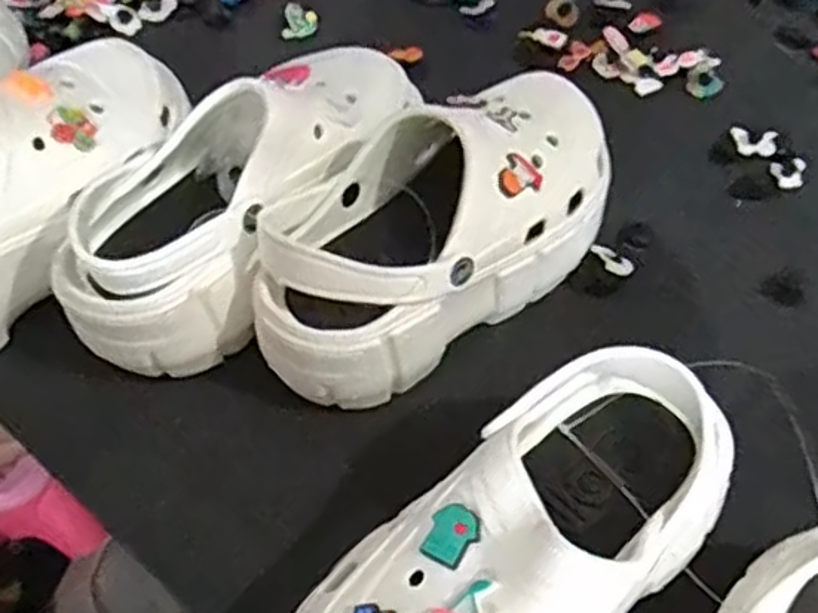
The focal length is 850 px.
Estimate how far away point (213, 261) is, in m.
0.433
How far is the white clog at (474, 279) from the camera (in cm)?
47.6
